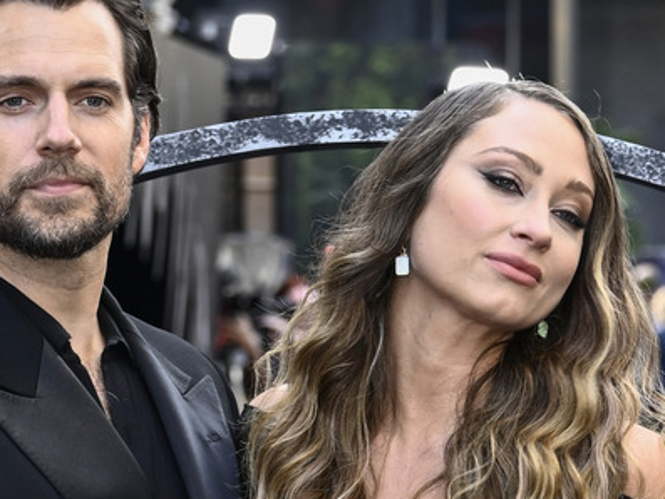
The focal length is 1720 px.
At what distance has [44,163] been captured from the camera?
2248 millimetres

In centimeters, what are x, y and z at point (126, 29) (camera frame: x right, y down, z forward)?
(-29, -31, 243)

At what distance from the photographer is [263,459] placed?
2.61 metres

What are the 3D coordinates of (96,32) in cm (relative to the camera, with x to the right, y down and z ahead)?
(-32, -30, 235)

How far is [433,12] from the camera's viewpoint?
3484 centimetres

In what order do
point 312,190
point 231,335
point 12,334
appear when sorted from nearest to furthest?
point 12,334, point 231,335, point 312,190

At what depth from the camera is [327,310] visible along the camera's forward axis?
277 cm

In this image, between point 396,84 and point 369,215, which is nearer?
point 369,215

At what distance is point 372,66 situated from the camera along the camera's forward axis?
91.9ft

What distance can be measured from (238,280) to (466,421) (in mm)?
15112

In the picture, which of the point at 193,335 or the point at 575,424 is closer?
the point at 575,424

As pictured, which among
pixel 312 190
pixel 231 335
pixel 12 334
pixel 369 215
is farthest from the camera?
pixel 312 190

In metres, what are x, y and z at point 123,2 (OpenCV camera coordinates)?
(-0.30, -0.35, 2.42)

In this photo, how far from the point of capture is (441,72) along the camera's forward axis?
2645 centimetres

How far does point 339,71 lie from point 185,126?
20.5m

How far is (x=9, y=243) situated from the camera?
89.0 inches

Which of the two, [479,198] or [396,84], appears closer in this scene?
[479,198]

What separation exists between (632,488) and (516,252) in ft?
1.21

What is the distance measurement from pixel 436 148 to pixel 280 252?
17756 millimetres

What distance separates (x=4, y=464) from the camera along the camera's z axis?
7.02 feet

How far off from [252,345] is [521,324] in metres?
10.8

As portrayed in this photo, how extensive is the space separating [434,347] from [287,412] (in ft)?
0.85

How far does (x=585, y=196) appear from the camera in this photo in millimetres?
2548
